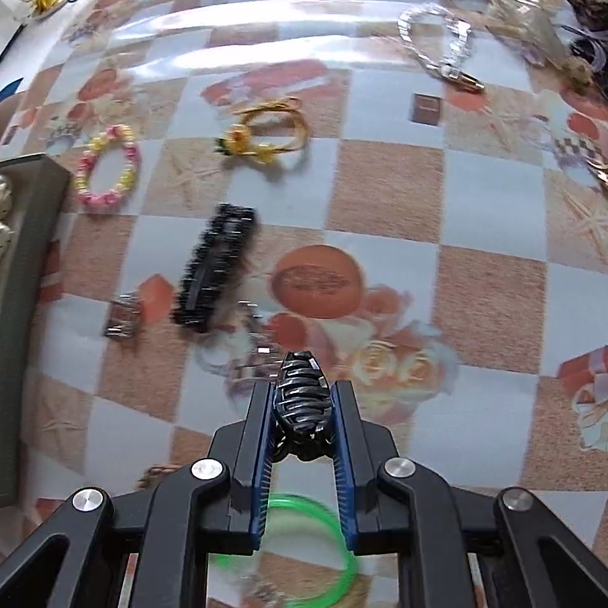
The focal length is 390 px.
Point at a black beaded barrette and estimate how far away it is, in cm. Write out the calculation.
Position in the image: (226, 236)
Edges: (183, 327), (239, 206)
Size in pixels = √((239 − 183)² + (327 − 206)²) = 133 px
Actual size ≈ 8.0 cm
Distance from the camera = focal length × actual size / size in pixels = 390 × 8.0 / 133 = 23.5 cm
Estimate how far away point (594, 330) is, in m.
0.177
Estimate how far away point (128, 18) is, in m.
0.325
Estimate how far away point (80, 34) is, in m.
0.345
